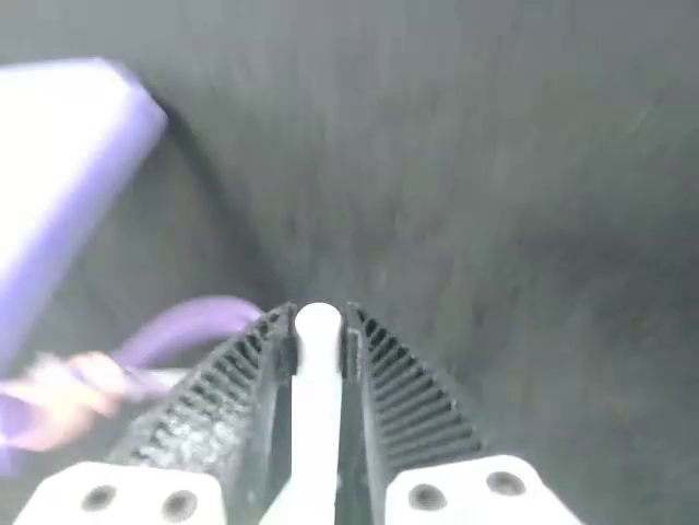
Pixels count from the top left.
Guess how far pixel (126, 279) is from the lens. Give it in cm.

Looks like 26.9 cm.

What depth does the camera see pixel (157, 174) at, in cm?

26.8 cm or so.

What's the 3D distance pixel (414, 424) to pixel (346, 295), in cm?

Somewhere around 14.3 cm.

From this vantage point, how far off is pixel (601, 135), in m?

About 0.204 m from the camera.

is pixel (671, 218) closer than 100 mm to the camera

No

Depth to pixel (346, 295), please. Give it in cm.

23.4 cm or so.

